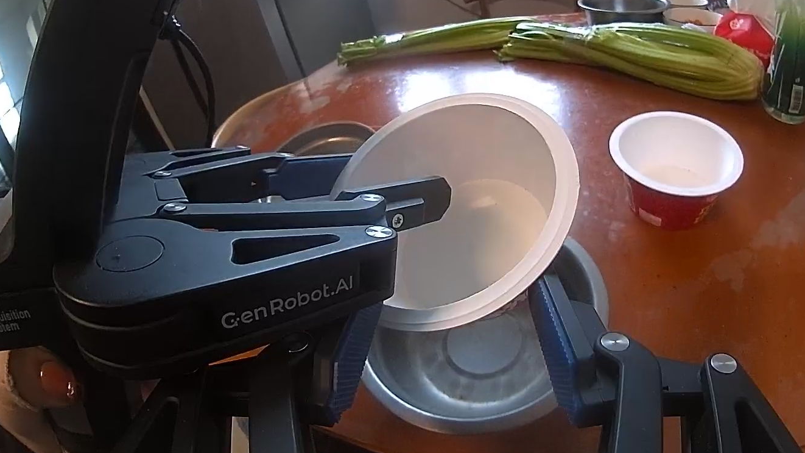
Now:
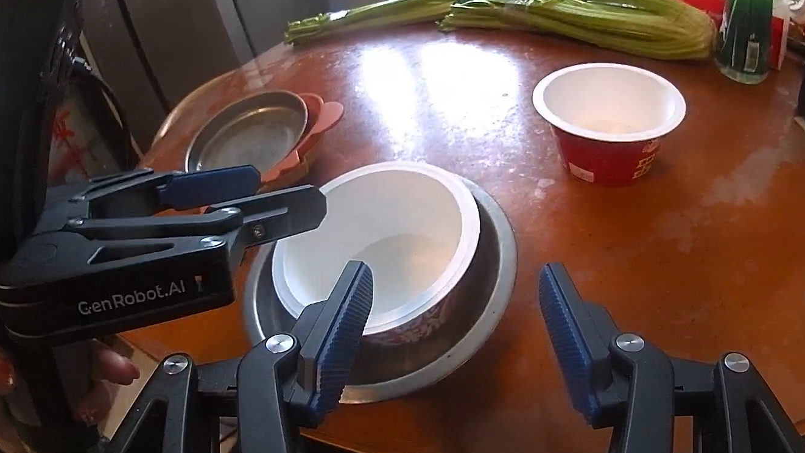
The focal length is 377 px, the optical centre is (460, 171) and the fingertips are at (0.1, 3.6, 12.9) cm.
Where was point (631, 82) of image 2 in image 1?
[694, 133]
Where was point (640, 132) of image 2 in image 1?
[705, 186]
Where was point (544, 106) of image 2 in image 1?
[620, 156]
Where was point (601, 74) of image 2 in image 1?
[667, 124]
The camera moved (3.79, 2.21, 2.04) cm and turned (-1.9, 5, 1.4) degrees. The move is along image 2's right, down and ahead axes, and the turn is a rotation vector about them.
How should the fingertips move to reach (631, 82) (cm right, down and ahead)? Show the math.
Match in image 1: (694, 133)
Lens distortion: noticeable, but triangulation still works here
Without the rotation = (694, 133) rotated by (1.9, -5, -1.4) degrees = (650, 117)
Shift in y = 117 - 82 = 35 px
Pixels from centre = 117 - 171 = -54 px
Depth = (focal length · move down - pixels from centre · move ahead) / shift = (377 · 2.21 - (-54) · 2.04) / 35 = (833.17 - (-110.16)) / 35 = 943.33 / 35 = 27.0 cm
Right of the camera ≈ 13.6 cm
Down from the camera ≈ -7.0 cm
Offset = (right, down, depth) - fingertips = (13.6, -7.0, 27.0) - (0.1, 3.6, 12.9) = (13.5, -10.6, 14.1) cm
Between the fingers? no
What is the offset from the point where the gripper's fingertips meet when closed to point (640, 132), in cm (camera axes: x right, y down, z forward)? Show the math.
Match in image 1: (705, 186)
Lens distortion: too large to triangulate
Estimated depth ≈ 20.4 cm
Right of the camera ≈ 10.7 cm
Down from the camera ≈ -2.3 cm
Offset = (right, down, depth) - fingertips = (10.7, -2.3, 20.4) - (0.1, 3.6, 12.9) = (10.6, -5.9, 7.5) cm
Between the fingers? no
